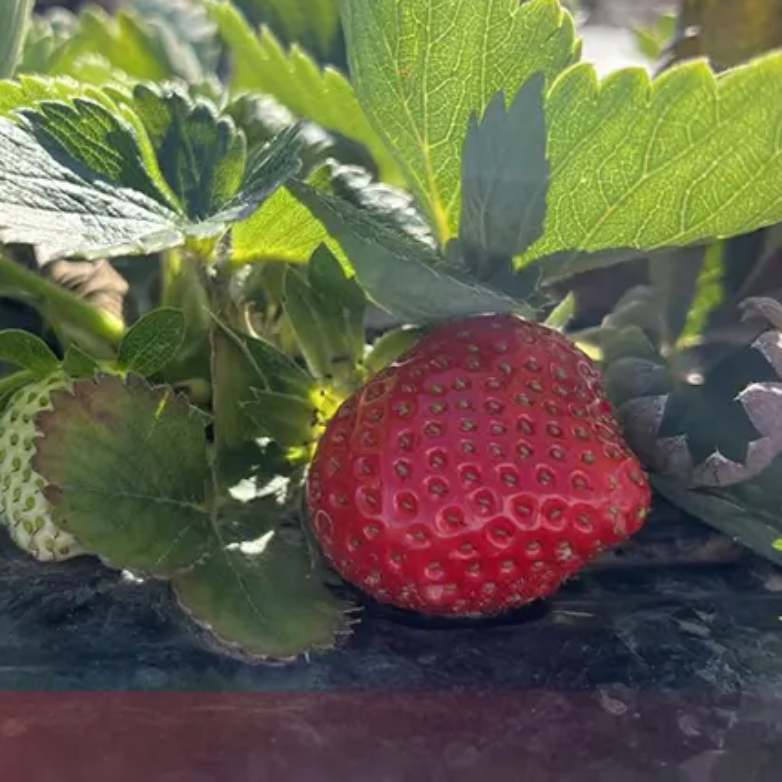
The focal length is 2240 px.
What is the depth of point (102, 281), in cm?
29.6
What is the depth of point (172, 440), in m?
0.244
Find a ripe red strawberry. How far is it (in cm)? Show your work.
Pixel: (474, 473)
Opposite edges: (314, 535), (613, 418)
Size in pixels = √((613 - 314)² + (535 - 418)²) = 321 px
Real size ≈ 3.5 cm
Depth = focal length × real size / size in pixels = 2240 × 3.5 / 321 = 24.4 cm
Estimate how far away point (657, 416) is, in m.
0.253
